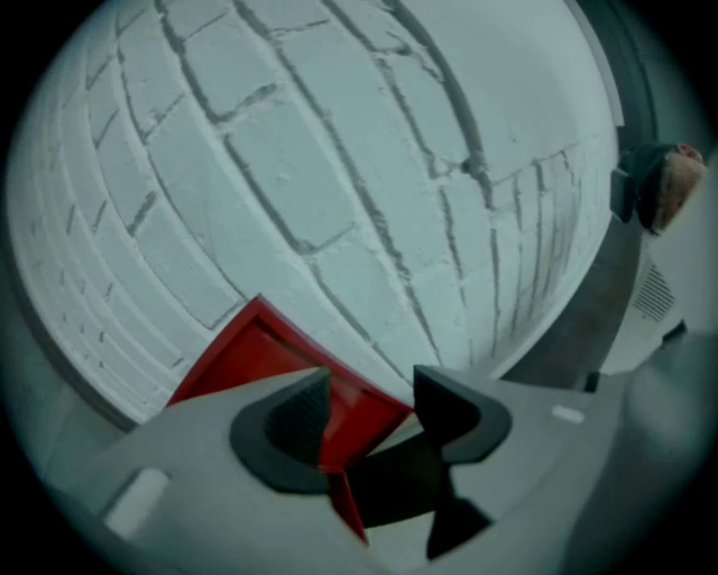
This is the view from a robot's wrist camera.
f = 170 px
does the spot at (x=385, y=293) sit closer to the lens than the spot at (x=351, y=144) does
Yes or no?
No.
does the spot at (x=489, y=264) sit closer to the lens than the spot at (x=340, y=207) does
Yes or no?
No.
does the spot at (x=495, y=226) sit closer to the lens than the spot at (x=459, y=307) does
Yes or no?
Yes.
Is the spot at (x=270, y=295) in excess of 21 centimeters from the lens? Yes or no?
No.
